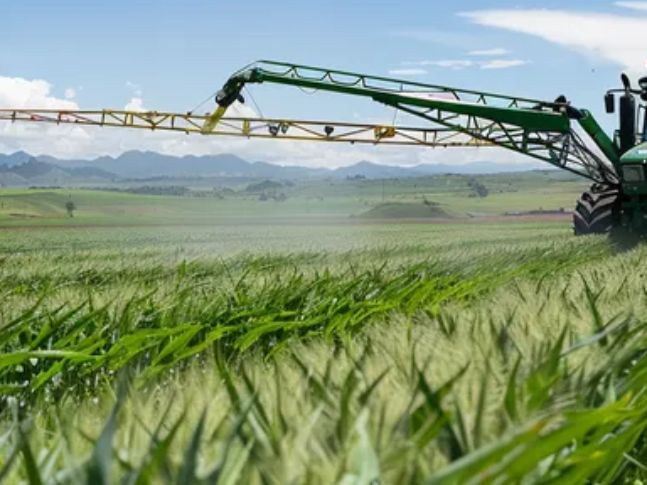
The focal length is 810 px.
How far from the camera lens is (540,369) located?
5.20ft

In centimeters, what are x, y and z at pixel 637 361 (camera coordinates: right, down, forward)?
(82, 31, 218)

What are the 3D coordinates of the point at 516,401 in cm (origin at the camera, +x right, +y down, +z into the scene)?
(34, 28, 146)

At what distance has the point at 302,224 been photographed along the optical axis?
82.6ft

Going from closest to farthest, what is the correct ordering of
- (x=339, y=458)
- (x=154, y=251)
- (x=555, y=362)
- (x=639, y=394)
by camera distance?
(x=339, y=458), (x=555, y=362), (x=639, y=394), (x=154, y=251)

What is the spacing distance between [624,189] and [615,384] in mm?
10272

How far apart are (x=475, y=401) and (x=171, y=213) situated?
2231 inches

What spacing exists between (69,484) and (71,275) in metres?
6.30

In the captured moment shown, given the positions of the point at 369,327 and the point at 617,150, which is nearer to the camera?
the point at 369,327

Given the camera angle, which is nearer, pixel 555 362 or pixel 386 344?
pixel 555 362

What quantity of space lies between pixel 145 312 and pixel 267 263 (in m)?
3.70

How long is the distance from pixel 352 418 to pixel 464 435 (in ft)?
0.60

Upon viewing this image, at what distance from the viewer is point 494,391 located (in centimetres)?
158

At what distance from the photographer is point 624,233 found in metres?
12.3

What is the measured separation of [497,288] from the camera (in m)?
4.88

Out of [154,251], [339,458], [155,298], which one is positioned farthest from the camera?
[154,251]

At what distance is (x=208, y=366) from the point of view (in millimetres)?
2980

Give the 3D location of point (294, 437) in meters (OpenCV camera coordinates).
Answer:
(-0.04, 0.29, 1.22)

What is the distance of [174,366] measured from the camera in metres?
3.23

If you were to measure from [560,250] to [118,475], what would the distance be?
8.46m

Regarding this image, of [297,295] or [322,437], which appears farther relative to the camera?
[297,295]

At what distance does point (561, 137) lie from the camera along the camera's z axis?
43.6 feet

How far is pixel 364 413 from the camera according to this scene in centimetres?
123
